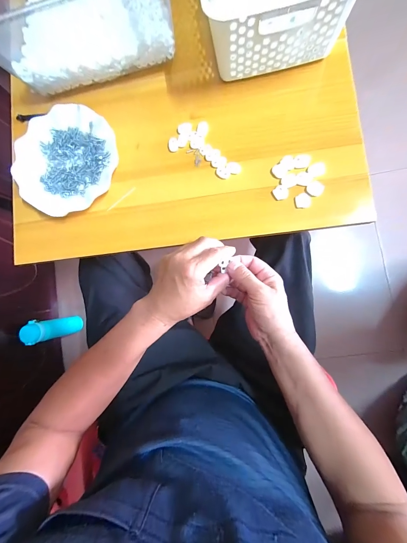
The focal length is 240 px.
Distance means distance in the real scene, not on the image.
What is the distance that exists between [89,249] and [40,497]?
321 millimetres

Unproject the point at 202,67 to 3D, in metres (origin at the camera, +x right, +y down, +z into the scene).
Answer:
(-0.003, -0.349, 0.413)

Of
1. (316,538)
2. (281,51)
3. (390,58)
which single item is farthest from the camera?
(390,58)

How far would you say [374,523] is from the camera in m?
0.262

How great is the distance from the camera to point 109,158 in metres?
0.403

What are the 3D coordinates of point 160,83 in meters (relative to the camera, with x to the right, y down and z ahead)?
(-0.074, -0.326, 0.421)

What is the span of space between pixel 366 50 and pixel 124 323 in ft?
4.272

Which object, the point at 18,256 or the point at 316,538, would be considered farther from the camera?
the point at 18,256

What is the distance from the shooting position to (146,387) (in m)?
0.406

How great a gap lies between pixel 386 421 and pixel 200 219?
86.9 centimetres

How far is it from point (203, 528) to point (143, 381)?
0.776 ft

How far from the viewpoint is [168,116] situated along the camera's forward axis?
0.415m

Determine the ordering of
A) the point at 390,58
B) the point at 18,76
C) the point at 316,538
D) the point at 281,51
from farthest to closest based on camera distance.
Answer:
the point at 390,58, the point at 18,76, the point at 281,51, the point at 316,538

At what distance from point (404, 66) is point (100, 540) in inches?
56.98

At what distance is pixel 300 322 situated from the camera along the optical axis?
439 millimetres

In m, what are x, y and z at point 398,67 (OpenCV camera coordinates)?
(0.724, -0.759, 0.900)

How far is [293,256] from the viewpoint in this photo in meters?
0.453

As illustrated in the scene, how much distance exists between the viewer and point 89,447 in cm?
39.7

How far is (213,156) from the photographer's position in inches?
15.59

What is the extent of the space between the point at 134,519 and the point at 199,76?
1.904 ft

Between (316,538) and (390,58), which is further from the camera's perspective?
(390,58)

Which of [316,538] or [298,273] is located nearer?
[316,538]

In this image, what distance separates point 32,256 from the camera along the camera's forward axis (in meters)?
0.429
